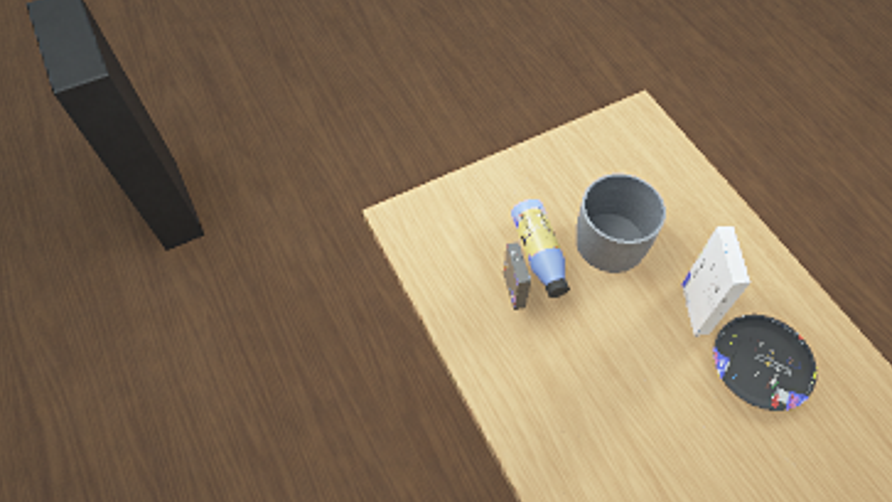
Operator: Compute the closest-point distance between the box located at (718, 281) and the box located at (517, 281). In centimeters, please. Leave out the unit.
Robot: 22.0
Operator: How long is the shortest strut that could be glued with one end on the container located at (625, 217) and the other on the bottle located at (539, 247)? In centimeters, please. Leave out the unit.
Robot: 2.9
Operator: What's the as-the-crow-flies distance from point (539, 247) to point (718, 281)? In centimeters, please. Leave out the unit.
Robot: 23.2
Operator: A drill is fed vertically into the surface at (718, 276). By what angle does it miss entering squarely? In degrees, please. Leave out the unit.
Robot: 89
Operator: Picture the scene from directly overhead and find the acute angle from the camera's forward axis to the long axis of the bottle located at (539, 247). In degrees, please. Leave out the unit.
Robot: 14
